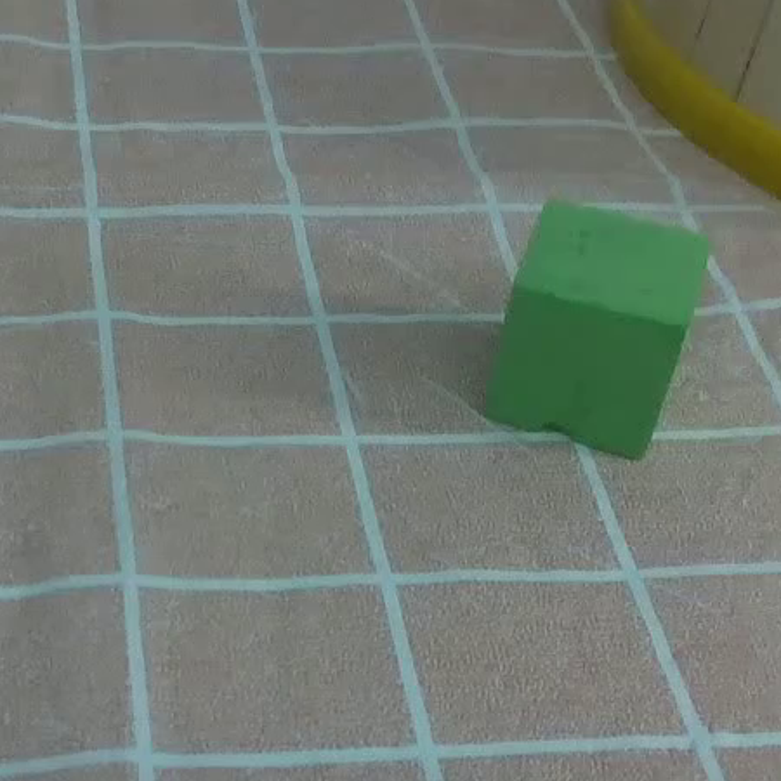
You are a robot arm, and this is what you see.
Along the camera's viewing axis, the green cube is 277 mm out.
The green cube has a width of 31 mm.
